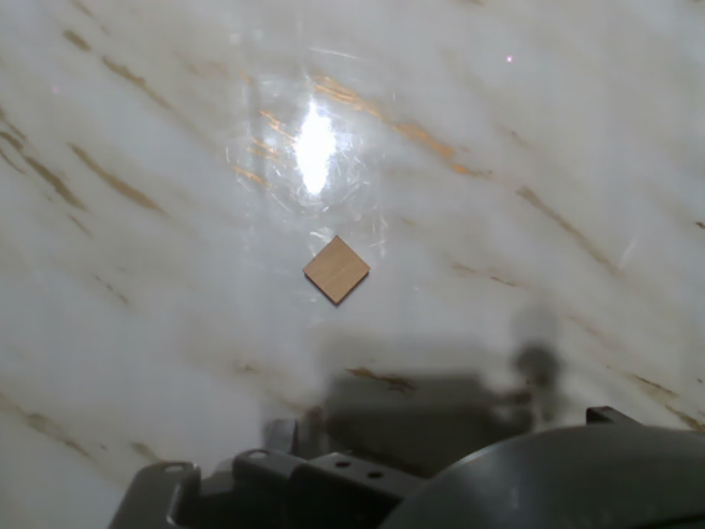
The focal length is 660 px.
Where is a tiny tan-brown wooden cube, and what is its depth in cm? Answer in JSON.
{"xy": [337, 269], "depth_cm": 42.1}
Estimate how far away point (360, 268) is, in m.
0.419
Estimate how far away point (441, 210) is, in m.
0.429
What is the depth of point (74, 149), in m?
0.428
